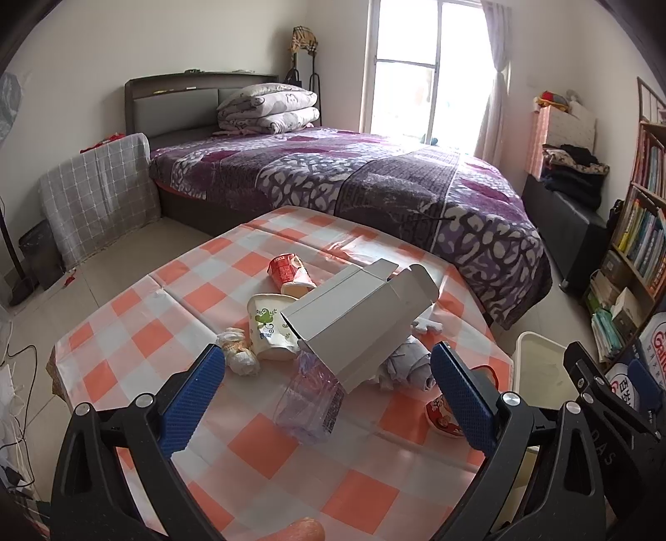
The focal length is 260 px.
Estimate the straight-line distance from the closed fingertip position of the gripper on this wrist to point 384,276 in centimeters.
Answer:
16.0

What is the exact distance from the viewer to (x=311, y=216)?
0.63 metres

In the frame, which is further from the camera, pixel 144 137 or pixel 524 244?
pixel 144 137

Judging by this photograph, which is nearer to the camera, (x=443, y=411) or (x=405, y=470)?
(x=405, y=470)

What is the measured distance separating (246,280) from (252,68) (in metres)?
2.36

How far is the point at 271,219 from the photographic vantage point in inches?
23.02

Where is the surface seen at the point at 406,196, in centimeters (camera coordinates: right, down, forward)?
(18.6, -18.9, 57.2)

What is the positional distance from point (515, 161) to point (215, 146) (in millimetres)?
2453

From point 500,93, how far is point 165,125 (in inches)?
107.13

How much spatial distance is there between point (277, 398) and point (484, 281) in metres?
0.49

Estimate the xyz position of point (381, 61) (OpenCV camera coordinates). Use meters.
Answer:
(0.549, -2.223, 1.927)

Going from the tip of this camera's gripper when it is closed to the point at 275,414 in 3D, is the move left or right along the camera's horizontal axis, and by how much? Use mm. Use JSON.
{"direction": "left", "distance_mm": 55}

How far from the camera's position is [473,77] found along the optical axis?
158.3 centimetres

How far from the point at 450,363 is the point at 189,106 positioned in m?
2.05

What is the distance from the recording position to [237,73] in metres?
1.55

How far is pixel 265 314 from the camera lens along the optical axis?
304 mm

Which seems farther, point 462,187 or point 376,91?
point 376,91

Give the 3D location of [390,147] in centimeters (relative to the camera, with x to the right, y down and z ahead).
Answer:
(33.2, -67.9, 121.7)

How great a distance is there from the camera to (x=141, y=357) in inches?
10.59

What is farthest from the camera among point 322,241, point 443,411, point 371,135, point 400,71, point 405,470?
point 400,71

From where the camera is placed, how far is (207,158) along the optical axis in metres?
0.90

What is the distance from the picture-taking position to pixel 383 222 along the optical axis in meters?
0.59

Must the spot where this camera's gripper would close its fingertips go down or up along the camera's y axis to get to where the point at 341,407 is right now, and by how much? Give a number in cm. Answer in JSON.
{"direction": "down", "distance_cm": 10.8}

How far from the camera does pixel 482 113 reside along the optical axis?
1722 millimetres

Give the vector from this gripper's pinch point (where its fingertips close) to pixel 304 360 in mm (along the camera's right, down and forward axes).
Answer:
(-25, 56, 132)

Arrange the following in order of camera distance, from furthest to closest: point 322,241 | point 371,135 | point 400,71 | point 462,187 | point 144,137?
point 400,71 > point 371,135 > point 144,137 > point 462,187 > point 322,241

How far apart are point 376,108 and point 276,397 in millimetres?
2844
